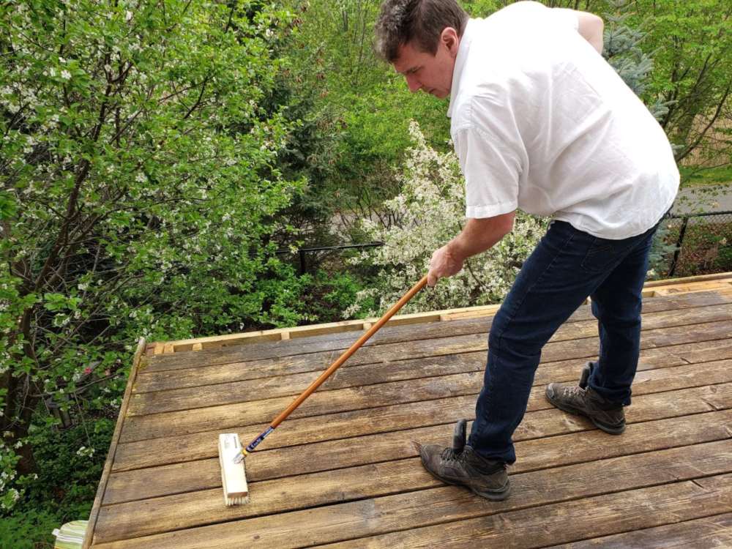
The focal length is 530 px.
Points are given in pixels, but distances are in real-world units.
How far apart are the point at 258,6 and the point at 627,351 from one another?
5653 millimetres

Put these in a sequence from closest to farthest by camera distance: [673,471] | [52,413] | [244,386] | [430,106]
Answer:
[673,471] → [244,386] → [52,413] → [430,106]

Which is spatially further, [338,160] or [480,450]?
[338,160]

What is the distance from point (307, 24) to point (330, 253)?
4.77 meters

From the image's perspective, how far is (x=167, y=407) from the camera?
2.56 m

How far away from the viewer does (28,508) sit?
12.5 ft

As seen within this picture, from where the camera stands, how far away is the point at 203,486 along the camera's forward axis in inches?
82.0

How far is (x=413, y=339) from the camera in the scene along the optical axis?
3.12m

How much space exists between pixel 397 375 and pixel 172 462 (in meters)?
1.16

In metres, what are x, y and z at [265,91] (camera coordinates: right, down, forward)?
(-1.23, -2.24, 6.45)

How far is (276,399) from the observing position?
8.62 ft

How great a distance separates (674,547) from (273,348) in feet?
6.89

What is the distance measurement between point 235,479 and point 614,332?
162 cm

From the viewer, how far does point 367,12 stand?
1147 cm

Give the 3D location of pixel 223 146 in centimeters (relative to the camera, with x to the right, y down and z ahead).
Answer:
(-100, -90, 371)

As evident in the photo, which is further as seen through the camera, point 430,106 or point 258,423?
point 430,106

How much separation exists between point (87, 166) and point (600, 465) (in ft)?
10.2

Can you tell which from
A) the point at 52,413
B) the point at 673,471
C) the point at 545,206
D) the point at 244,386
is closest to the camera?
the point at 545,206

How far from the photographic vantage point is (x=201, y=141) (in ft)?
12.0

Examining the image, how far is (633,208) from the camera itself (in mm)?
1666

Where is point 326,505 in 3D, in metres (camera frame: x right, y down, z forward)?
(-0.15, 0.87, 2.00)

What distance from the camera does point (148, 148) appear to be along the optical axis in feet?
11.0

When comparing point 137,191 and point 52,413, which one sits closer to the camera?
point 137,191
